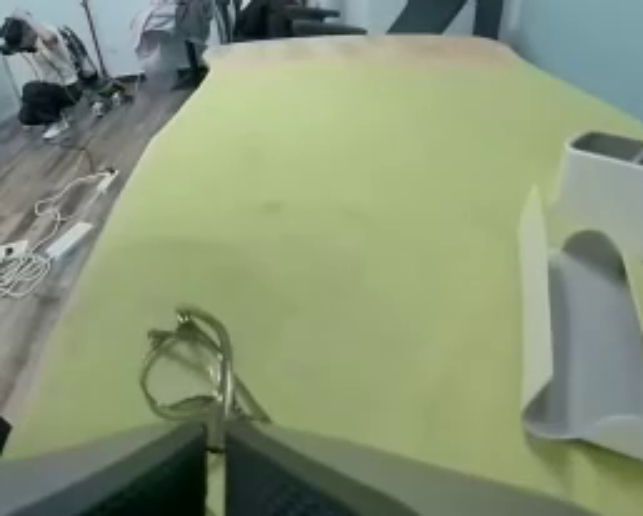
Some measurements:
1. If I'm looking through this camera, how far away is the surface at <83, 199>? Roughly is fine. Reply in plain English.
It's about 160 cm away.
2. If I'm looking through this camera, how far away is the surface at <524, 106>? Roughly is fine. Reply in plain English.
It's about 57 cm away.
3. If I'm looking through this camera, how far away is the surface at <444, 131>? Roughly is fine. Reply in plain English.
It's about 48 cm away.
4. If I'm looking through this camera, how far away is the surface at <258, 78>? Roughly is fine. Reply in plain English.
It's about 65 cm away.
